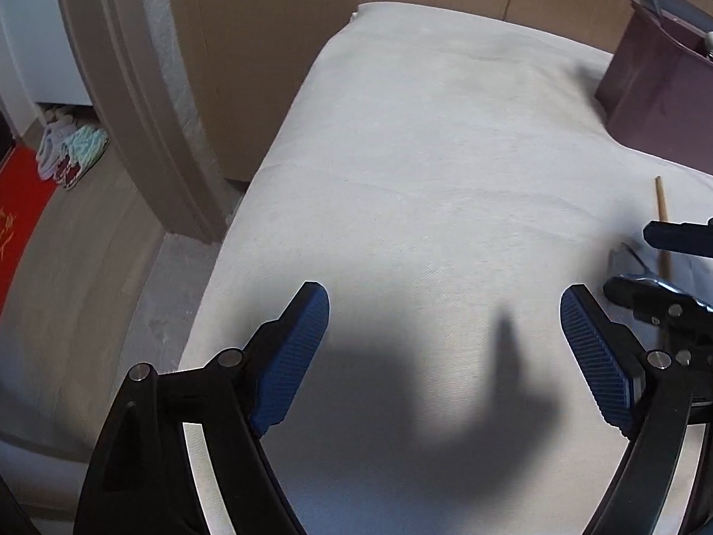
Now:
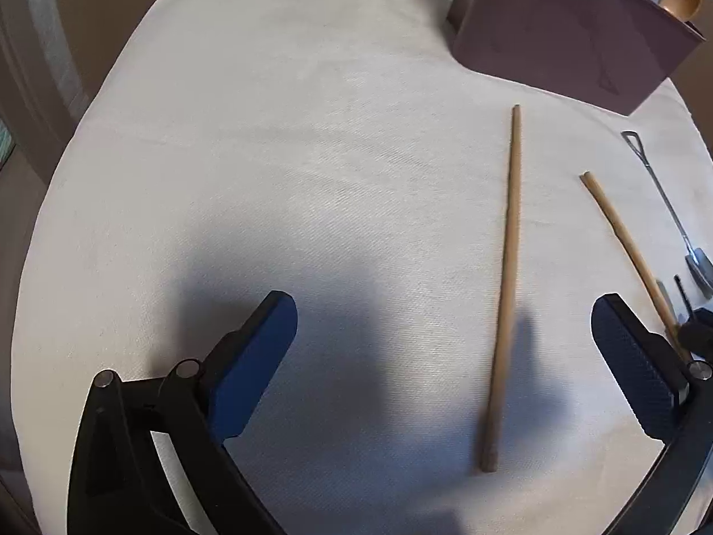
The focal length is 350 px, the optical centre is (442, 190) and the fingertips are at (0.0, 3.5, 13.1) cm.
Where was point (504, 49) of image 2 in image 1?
[647, 129]
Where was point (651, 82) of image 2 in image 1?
out of view
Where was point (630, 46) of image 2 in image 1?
out of view
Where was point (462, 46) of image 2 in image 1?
[615, 125]
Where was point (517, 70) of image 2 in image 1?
[656, 146]
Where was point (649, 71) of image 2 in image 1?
out of view
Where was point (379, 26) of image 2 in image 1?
[548, 102]
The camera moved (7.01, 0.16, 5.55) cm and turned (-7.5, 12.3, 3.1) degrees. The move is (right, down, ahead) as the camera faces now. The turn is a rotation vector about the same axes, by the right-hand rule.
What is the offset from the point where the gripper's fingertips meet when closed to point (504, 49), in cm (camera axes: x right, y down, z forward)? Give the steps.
Same point in image 1: (647, 129)
Lens distortion: too large to triangulate
Estimated depth ~ 21.7 cm
Right of the camera ~ 4.1 cm
Down from the camera ~ -9.4 cm
Offset = (right, down, depth) - fingertips = (4.1, -9.4, 21.7) - (0.0, 3.5, 13.1) = (4.1, -12.9, 8.6) cm
If I closed now, would that point be between the fingertips? no
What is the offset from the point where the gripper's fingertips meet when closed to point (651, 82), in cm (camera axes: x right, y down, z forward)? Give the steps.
Same point in image 1: out of view, so can't triangulate
Estimated depth ~ 24.3 cm
Right of the camera ~ 17.3 cm
Down from the camera ~ -9.0 cm
Offset = (right, down, depth) - fingertips = (17.3, -9.0, 24.3) - (0.0, 3.5, 13.1) = (17.3, -12.5, 11.2) cm
If I closed now, would that point be between the fingertips? no
